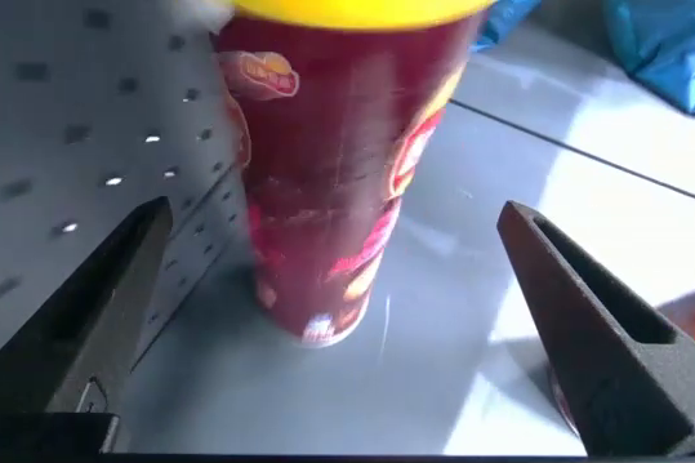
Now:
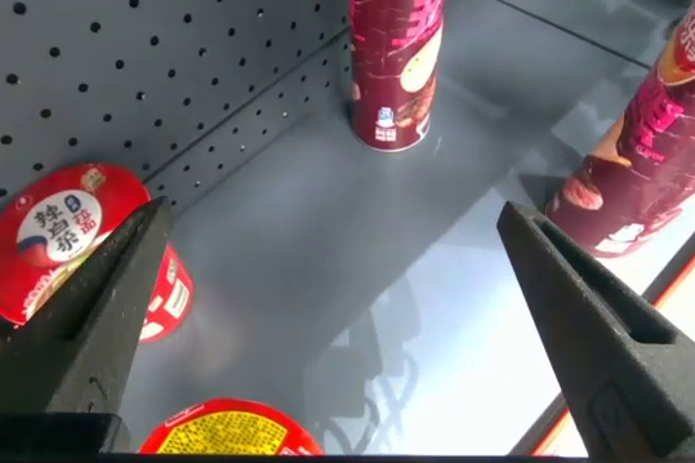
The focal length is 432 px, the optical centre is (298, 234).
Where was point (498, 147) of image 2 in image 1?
[466, 302]
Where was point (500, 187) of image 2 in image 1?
[487, 369]
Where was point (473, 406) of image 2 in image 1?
out of view
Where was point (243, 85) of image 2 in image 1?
hidden
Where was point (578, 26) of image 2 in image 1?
[499, 107]
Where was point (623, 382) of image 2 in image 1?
on the gripper
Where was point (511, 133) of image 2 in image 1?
[474, 276]
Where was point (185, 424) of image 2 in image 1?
out of view
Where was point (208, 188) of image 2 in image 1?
out of view
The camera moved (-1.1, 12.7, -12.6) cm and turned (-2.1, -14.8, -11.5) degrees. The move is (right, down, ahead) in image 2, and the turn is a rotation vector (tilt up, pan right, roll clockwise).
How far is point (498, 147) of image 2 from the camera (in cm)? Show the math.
Match in image 1: (466, 302)
Lens distortion: small
Corrected for the turn = (466, 302) rotated by (2.1, 14.8, 11.5) degrees = (591, 343)
Parallax in y = 343 - 147 = 196 px
Pixels from centre = 343 - 234 = 109 px
Depth = (focal length × move down - pixels from centre × move ahead) / parallax = (432 × 12.7 - 109 × (-12.6)) / 196 = (5486.4 - (-1373.4)) / 196 = 6859.8 / 196 = 35.0 cm
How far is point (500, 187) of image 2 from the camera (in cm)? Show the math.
Match in image 1: (487, 369)
Lens distortion: small
Corrected for the turn = (487, 369) rotated by (2.1, 14.8, 11.5) degrees = (599, 423)
Parallax in y = 423 - 187 = 236 px
Pixels from centre = 423 - 234 = 189 px
Depth = (focal length × move down - pixels from centre × move ahead) / parallax = (432 × 12.7 - 189 × (-12.6)) / 236 = (5486.4 - (-2381.4)) / 236 = 7867.8 / 236 = 33.3 cm
